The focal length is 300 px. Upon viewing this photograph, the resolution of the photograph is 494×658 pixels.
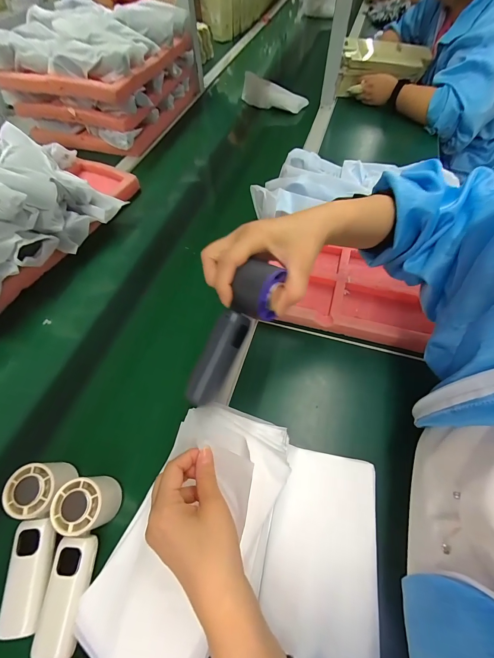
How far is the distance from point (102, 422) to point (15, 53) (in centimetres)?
85.6

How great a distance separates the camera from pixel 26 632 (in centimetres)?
29.0

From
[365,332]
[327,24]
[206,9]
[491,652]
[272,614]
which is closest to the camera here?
[491,652]

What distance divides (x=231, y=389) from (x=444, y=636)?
0.295 metres

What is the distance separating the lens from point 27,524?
32.3 cm

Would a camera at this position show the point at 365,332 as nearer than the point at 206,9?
Yes

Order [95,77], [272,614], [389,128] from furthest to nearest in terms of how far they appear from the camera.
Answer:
[389,128] > [95,77] > [272,614]

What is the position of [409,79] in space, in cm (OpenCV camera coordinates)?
(51.4, -79.3, 93.6)

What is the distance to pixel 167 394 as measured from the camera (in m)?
0.557

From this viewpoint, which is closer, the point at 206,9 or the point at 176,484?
the point at 176,484

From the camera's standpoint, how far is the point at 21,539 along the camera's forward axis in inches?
12.48

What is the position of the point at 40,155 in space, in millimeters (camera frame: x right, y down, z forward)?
(-382, -322, 547)

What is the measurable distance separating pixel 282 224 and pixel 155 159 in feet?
2.453

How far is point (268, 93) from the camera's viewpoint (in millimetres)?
885

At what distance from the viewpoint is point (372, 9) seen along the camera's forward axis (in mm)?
1608

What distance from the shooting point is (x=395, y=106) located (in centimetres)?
91.3

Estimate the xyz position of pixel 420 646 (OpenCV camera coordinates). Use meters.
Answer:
(0.131, 0.240, 0.223)

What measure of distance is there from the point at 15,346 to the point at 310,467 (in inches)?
22.34

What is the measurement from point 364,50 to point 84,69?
2.720ft

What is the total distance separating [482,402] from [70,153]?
90.4 centimetres

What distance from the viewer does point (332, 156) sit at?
0.918 meters

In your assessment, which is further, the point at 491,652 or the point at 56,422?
the point at 56,422

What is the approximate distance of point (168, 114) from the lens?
32.58 inches
